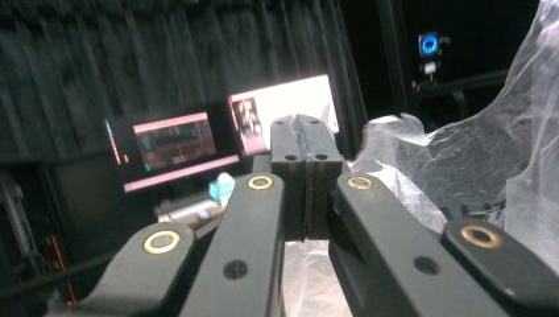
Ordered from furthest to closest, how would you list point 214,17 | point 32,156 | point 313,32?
point 313,32, point 214,17, point 32,156

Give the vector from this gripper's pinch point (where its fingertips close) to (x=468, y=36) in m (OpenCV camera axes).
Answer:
(0.749, -0.485, 1.026)

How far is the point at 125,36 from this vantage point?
68.27 inches

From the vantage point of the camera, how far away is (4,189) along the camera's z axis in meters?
1.43

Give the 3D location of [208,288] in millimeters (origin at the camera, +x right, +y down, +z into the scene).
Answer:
(-12, 22, 48)

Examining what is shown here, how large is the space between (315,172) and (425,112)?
141.7 centimetres

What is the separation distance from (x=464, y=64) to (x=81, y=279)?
1580mm

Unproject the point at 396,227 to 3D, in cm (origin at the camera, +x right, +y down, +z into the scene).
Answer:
(2.5, 1.5, 6.2)

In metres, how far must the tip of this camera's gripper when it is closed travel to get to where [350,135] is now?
1.79

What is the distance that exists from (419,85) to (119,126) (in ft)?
4.62

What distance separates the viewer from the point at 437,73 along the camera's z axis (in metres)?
1.25

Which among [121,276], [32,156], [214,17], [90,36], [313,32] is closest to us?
[121,276]

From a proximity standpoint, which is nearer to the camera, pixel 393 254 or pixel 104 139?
pixel 393 254

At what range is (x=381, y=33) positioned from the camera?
1.32 m

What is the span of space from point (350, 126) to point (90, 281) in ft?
5.88

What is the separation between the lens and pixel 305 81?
64.26 inches

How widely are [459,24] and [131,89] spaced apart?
5.739ft

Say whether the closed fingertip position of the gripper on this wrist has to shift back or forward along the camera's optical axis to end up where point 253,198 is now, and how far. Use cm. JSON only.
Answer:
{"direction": "back", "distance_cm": 3.5}

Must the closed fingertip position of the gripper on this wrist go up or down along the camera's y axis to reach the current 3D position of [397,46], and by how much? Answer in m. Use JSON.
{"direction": "up", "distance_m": 0.495}

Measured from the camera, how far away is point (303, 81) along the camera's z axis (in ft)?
5.35

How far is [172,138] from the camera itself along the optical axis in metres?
1.47

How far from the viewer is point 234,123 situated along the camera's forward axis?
1.60 meters

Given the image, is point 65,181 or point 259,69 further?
point 259,69

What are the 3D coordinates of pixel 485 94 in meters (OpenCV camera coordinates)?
(0.789, -0.248, 1.088)

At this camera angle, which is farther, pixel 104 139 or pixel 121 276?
pixel 104 139

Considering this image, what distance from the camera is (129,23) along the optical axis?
1.73 metres

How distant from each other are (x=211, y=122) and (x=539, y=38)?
1465 millimetres
